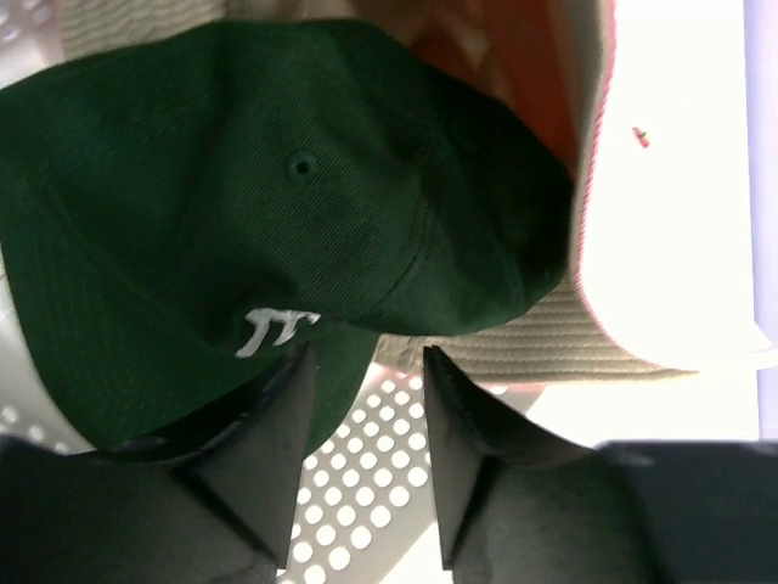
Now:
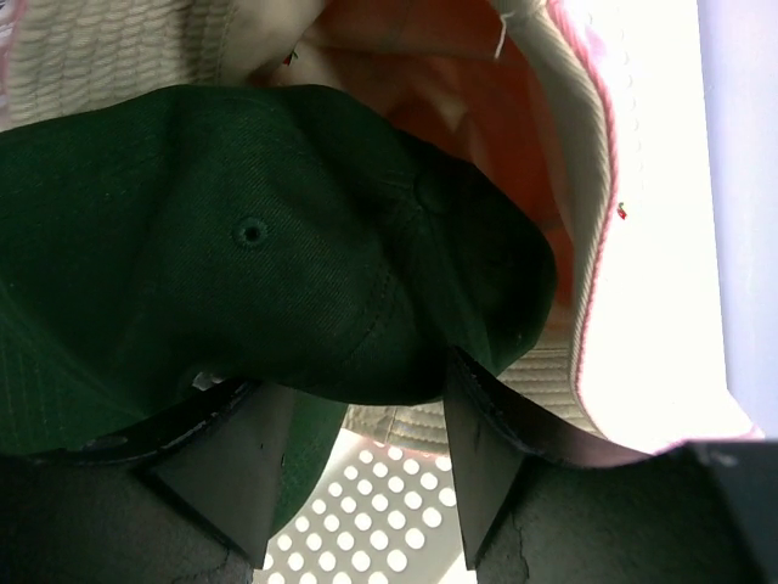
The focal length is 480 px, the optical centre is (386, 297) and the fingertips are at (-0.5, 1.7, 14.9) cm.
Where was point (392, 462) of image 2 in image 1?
[412, 391]
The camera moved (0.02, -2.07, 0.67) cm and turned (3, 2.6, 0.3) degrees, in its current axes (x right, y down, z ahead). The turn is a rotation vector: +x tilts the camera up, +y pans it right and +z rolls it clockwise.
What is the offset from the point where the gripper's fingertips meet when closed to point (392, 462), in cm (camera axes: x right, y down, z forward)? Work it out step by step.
Same point in image 1: (412, 391)
Lens distortion: small
Without the rotation = (412, 391) rotated by (-3, -2.6, -0.3) degrees = (391, 417)
Parallax in y = 417 - 462 = -45 px
Pixels from centre = 417 - 297 = 120 px
Depth = (focal length × move down - pixels from centre × move ahead) / parallax = (480 × (-2.07) - 120 × 0.67) / (-45) = (-993.6 - 80.4) / (-45) = -1074 / (-45) = 23.9 cm
Right of the camera = (x - centre x) × depth / focal length = (392 - 386) × 23.9 / 480 = 0.3 cm
Down from the camera = (y - centre y) × depth / focal length = (462 - 297) × 23.9 / 480 = 8.2 cm
Offset = (right, down, depth) - fingertips = (0.3, 8.2, 23.9) - (-0.5, 1.7, 14.9) = (0.8, 6.5, 9.0) cm
Is that point where the fingertips would close? no
